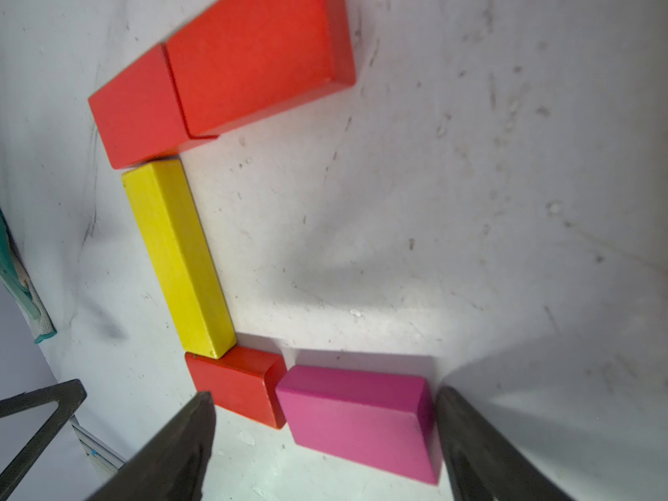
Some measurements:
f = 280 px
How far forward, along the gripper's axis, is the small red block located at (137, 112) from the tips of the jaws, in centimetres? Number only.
5.5

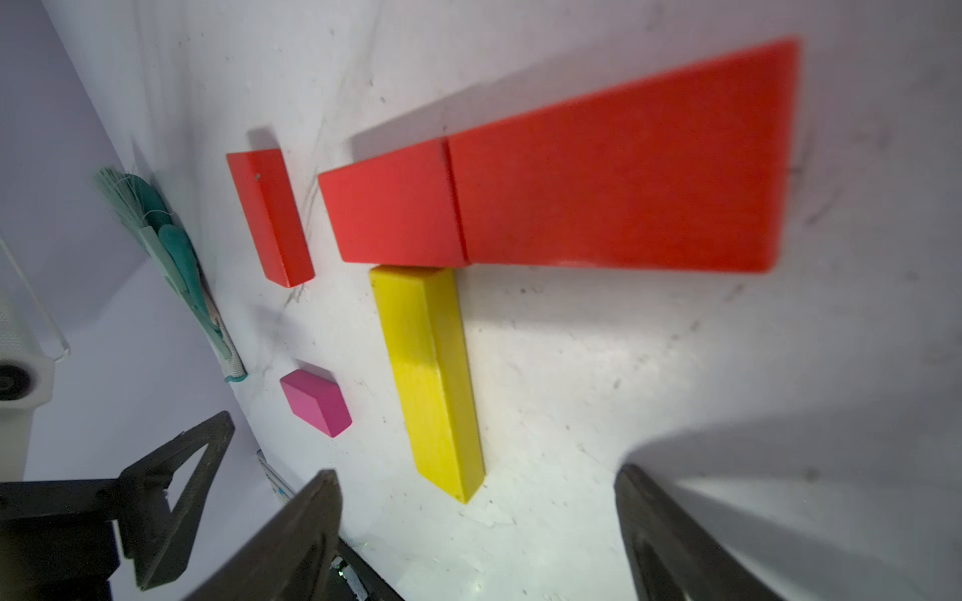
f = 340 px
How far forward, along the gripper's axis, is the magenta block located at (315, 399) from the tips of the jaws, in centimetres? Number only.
9.2

